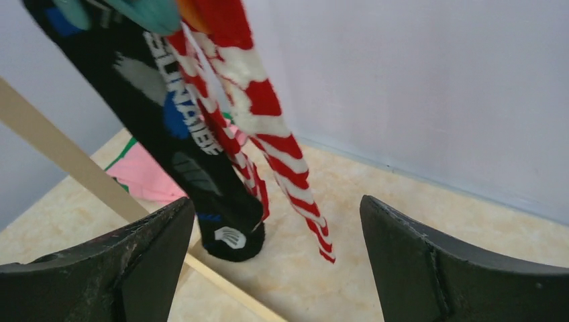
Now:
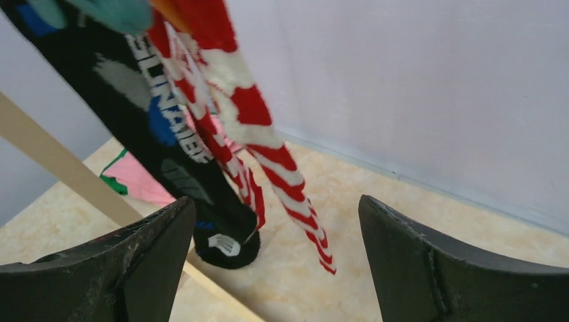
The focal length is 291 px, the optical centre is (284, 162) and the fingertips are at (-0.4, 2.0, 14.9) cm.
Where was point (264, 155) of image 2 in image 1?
[273, 144]
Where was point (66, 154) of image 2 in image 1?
[73, 148]
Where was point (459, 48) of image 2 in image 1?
[444, 45]
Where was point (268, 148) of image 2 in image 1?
[277, 137]
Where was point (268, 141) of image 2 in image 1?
[278, 130]
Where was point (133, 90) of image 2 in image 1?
[150, 86]
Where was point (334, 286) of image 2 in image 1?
[334, 274]
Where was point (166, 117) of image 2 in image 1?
[180, 111]
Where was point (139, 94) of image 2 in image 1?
[155, 90]
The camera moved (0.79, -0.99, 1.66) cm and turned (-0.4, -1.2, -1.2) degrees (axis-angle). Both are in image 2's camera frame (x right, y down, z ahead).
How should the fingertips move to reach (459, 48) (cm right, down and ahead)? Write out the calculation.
Match in image 1: (444, 45)
Lens distortion: small
Without the rotation = (444, 45) rotated by (0.4, 1.2, 1.2) degrees = (455, 45)
Shift in x = 455 − 459 = -4 px, too small to triangulate
Depth ≈ 29.2 cm
Right of the camera ≈ 17.8 cm
Down from the camera ≈ -11.6 cm
From the fingertips = (right, down, depth) − fingertips = (17.8, -11.6, 29.2) − (-0.4, 2.0, 14.9) = (18.2, -13.6, 14.3) cm
Between the fingers? no
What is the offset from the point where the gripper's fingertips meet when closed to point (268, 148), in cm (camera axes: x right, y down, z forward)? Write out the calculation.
Match in image 1: (277, 137)
Lens distortion: small
Without the rotation = (277, 137) rotated by (0.4, 1.2, 1.2) degrees = (284, 135)
Shift in x = 284 − 268 = 16 px
Pixels from centre = 284 − 284 = 0 px
Depth = (focal length × move right − pixels from centre × move ahead) / shift = (291 × 0.79 − 0 × 1.66) / 16 = (229.89 − 0) / 16 = 229.89 / 16 = 14.4 cm
Right of the camera = (x − centre x) × depth / focal length = (268 − 284) × 14.4 / 291 = -0.8 cm
Down from the camera = (y − centre y) × depth / focal length = (148 − 162) × 14.4 / 291 = -0.7 cm
From the fingertips = (right, down, depth) − fingertips = (-0.8, -0.7, 14.4) − (-0.4, 2.0, 14.9) = (-0.4, -2.7, -0.5) cm
Between the fingers? no
